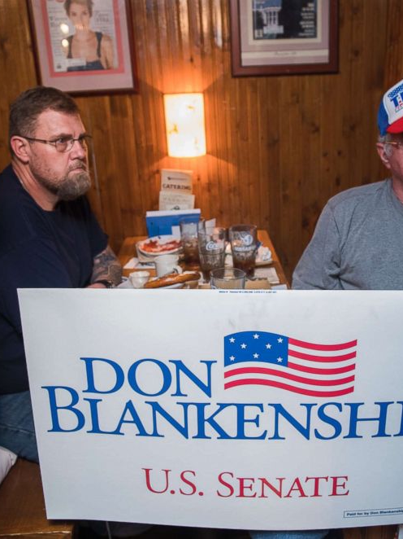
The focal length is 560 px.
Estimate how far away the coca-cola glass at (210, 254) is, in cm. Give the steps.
Edge pixels: (208, 227), (208, 281)
Real size ≈ 20.8 cm
Apparent size = 281 - 227 = 54 px
Depth = focal length × real size / apparent size = 560 × 20.8 / 54 = 215.7 cm
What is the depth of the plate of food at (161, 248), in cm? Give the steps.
Edge pixels: (136, 252), (181, 245)
Real size ≈ 20.5 cm
Apparent size = √((181 - 136)² + (252 - 245)²) = 46 px
Depth = focal length × real size / apparent size = 560 × 20.5 / 46 = 249.6 cm
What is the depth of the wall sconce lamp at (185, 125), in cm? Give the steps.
Edge pixels: (183, 93), (186, 158)
Real size ≈ 34.4 cm
Apparent size = √((186 - 183)² + (158 - 93)²) = 65 px
Depth = focal length × real size / apparent size = 560 × 34.4 / 65 = 296.4 cm
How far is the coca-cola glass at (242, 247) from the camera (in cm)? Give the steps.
Edge pixels: (241, 224), (249, 277)
Real size ≈ 20.8 cm
Apparent size = √((249 - 241)² + (277 - 224)²) = 54 px
Depth = focal length × real size / apparent size = 560 × 20.8 / 54 = 215.7 cm
